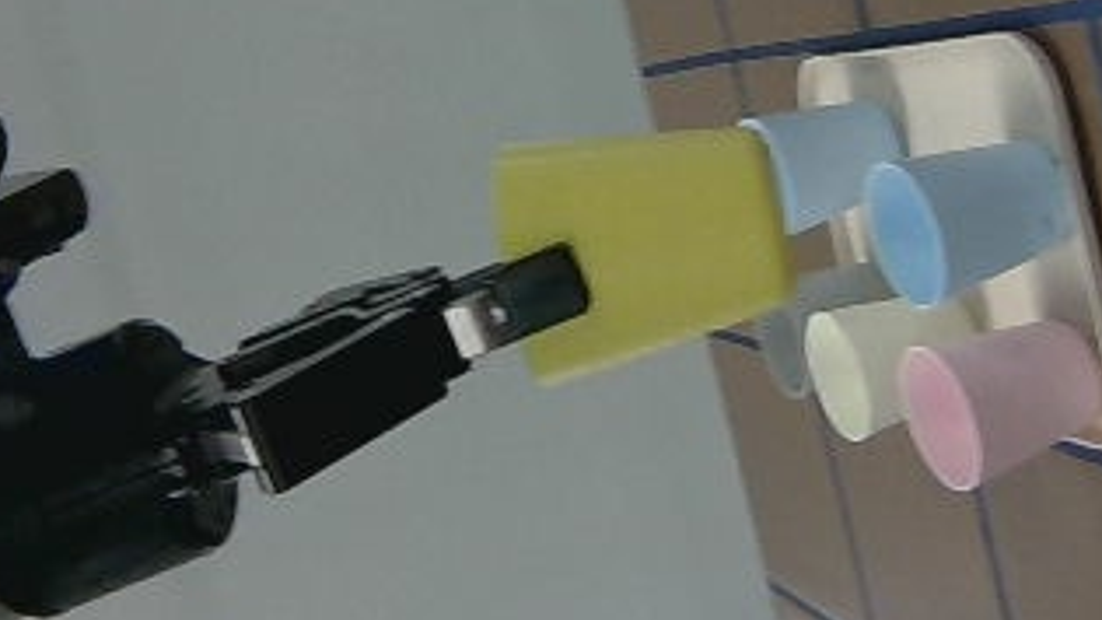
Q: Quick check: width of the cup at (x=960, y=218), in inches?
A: 2.4 in
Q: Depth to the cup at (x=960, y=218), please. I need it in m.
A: 0.786 m
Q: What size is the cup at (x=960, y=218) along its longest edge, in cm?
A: 10.2 cm
